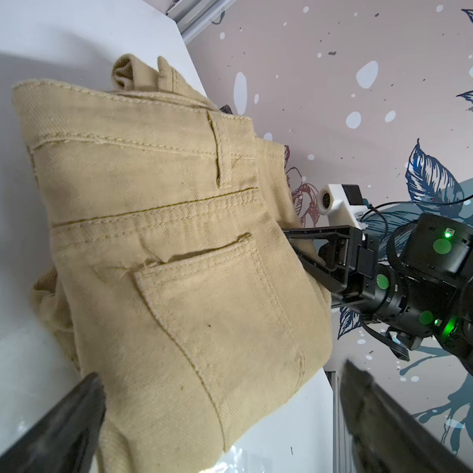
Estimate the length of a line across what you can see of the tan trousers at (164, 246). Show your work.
Real span ≈ 18.5 cm
Endpoints: (114, 92), (230, 446)
Apparent span = √((230 - 114)² + (446 - 92)²) = 373 px
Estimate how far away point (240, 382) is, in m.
0.154
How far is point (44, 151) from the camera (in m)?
0.116
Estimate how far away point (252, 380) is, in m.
0.163
